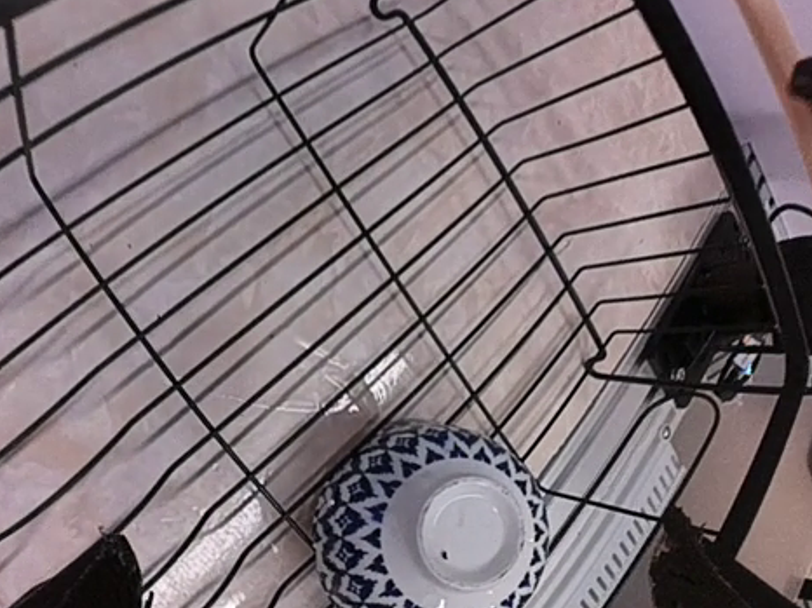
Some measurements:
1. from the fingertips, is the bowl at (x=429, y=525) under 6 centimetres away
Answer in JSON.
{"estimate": false}
